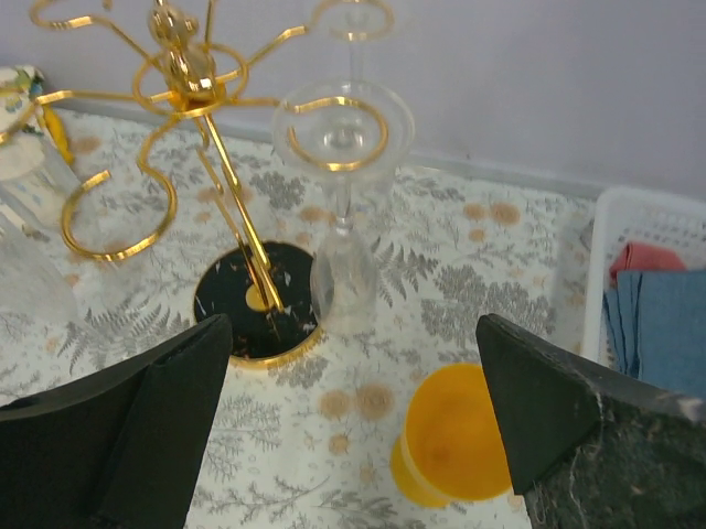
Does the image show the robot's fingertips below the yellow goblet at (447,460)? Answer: no
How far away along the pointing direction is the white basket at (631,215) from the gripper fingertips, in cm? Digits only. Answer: 26.6
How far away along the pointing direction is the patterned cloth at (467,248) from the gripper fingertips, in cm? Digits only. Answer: 28.8
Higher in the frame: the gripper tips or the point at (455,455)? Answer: the gripper tips
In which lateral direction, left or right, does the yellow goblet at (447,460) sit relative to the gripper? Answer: right
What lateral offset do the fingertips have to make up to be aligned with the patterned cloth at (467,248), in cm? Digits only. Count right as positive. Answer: 13.8
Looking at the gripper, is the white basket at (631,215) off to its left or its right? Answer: right
